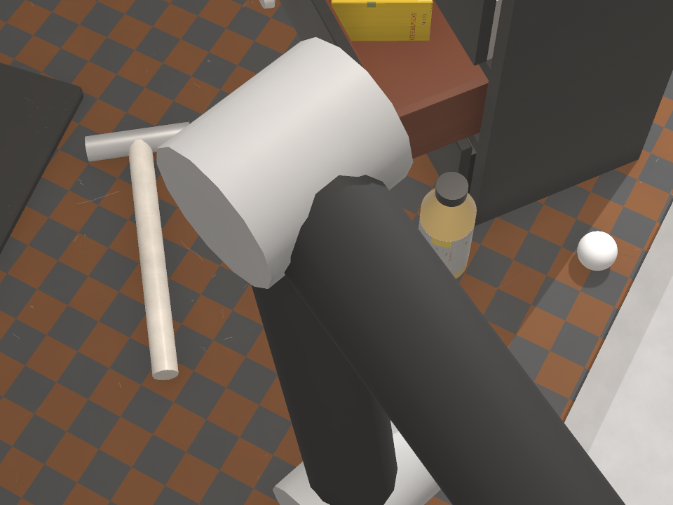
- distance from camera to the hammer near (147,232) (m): 1.31
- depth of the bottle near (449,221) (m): 1.21
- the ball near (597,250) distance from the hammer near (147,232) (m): 0.45
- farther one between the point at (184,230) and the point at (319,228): point at (184,230)
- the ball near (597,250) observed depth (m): 1.28
